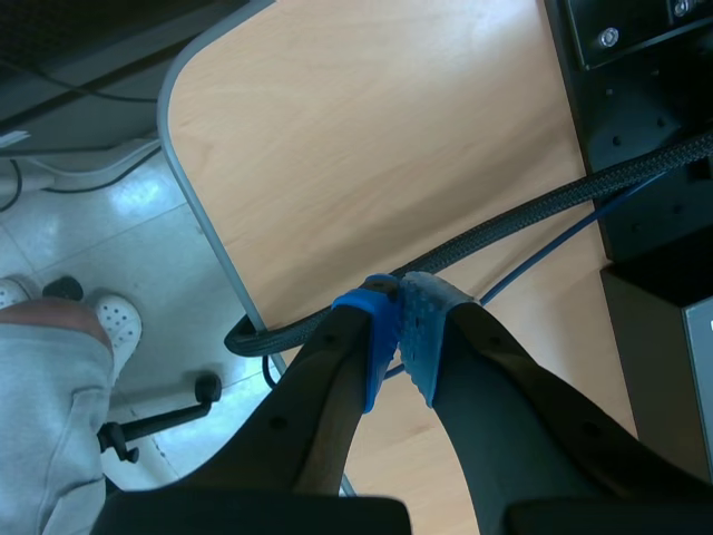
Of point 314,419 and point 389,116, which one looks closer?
point 314,419

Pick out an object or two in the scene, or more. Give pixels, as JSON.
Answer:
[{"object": "cable", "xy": [501, 229]}]

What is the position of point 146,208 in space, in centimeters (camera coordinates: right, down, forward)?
(-48.3, -15.1, 98.7)

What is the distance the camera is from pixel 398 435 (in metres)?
0.34

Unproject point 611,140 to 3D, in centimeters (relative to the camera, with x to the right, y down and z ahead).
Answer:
(15.8, -8.5, 27.4)

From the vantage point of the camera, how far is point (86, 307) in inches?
24.29

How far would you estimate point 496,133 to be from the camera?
27.5 cm

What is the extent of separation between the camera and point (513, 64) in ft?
0.87

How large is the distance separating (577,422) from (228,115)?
25.2cm

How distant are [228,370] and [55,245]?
49.4cm

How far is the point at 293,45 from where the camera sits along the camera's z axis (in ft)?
0.82

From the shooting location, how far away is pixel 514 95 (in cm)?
27.0

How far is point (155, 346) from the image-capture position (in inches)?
42.68

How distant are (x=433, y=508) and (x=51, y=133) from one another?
26.66 inches

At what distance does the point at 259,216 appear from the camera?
0.28 m

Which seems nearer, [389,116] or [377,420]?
[389,116]

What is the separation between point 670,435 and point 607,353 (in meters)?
0.07

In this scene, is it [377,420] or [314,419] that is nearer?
[314,419]
